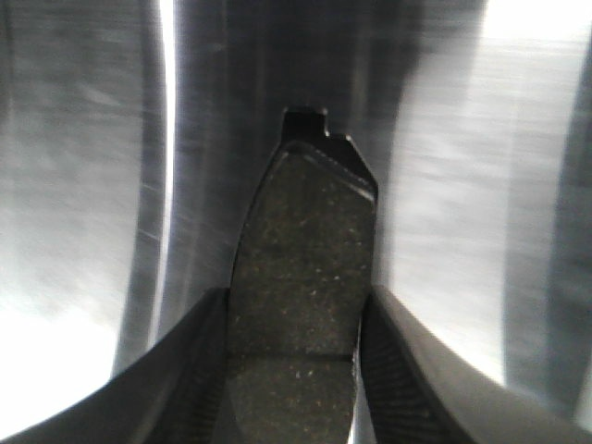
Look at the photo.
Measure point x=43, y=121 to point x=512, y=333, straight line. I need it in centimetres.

About 19.4 centimetres

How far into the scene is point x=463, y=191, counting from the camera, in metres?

About 0.163 metres

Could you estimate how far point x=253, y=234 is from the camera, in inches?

About 4.3 inches

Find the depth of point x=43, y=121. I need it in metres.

About 0.176 metres

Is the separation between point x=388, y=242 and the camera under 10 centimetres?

Nope

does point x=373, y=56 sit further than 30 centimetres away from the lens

Nope

